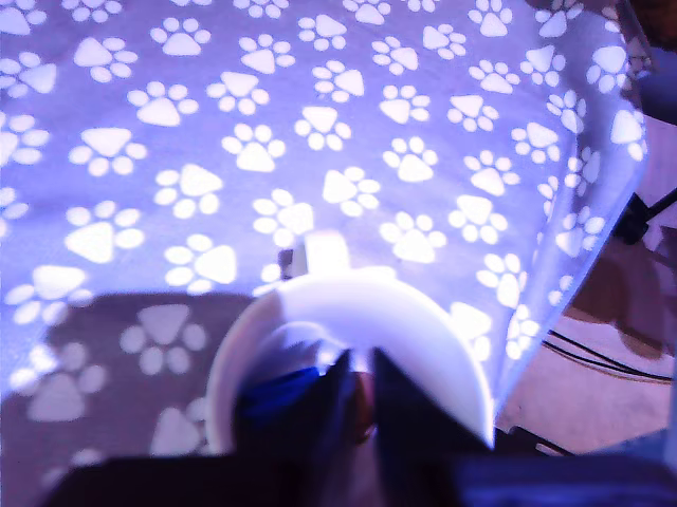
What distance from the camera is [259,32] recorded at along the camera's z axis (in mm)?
298

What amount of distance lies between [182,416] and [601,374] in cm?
116.3

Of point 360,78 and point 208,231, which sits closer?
point 208,231

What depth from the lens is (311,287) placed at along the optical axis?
0.15 metres

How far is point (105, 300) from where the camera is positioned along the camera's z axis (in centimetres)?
20.7

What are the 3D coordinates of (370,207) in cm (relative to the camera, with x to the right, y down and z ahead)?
(1.5, -2.7, 25.8)

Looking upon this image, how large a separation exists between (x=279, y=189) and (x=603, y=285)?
47.51 inches

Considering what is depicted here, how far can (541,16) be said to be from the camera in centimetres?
34.0

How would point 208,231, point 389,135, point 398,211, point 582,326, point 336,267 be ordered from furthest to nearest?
point 582,326, point 389,135, point 398,211, point 208,231, point 336,267

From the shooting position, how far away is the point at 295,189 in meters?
0.25

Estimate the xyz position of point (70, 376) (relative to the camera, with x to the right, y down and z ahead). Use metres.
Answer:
(-0.109, 0.048, 0.192)

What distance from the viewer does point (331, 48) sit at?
30.5 cm

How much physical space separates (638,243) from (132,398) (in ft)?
4.67

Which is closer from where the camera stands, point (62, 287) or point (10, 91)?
point (62, 287)

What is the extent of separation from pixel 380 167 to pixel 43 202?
169mm

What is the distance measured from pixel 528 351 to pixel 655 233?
4.219ft

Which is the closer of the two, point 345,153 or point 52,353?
point 52,353

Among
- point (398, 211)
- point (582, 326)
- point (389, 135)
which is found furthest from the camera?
point (582, 326)

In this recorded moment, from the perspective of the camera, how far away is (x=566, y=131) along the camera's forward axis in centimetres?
31.4

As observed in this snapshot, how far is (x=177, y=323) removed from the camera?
20.7 cm

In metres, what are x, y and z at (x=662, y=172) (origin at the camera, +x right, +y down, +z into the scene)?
(0.911, -0.242, 1.363)

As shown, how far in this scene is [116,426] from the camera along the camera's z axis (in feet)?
0.62

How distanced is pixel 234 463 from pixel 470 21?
1.162 ft
